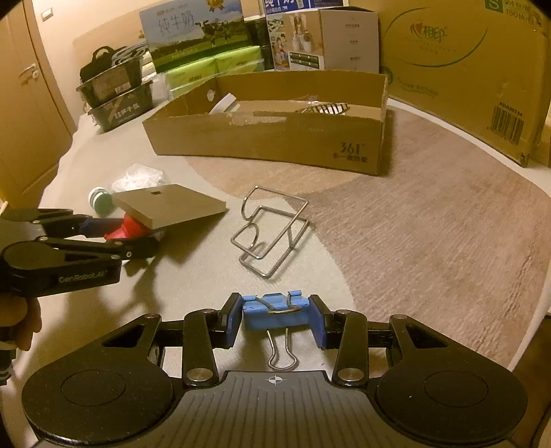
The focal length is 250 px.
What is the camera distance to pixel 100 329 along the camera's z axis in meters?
0.175

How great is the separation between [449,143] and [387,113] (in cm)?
12.0

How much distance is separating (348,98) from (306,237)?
0.306 meters

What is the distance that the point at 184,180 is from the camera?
11.76 inches

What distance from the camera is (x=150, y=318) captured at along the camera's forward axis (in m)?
0.083

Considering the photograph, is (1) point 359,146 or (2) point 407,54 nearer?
(1) point 359,146

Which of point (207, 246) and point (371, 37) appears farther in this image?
point (371, 37)

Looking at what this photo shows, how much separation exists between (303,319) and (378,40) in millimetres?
490

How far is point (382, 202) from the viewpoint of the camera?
0.744ft

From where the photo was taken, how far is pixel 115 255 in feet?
0.491

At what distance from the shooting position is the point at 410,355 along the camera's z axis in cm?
6.0

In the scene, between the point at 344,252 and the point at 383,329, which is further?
the point at 344,252

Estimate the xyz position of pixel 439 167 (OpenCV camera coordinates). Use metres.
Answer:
(0.194, -0.084, 0.251)

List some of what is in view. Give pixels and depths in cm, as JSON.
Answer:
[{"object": "blue binder clip", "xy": [276, 312], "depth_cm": 12.9}]

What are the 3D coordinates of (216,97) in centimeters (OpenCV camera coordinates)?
(-11.8, -28.5, 45.5)

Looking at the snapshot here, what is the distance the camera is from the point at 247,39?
1.819ft

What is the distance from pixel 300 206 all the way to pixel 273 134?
90 mm

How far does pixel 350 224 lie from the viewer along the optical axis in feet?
0.705
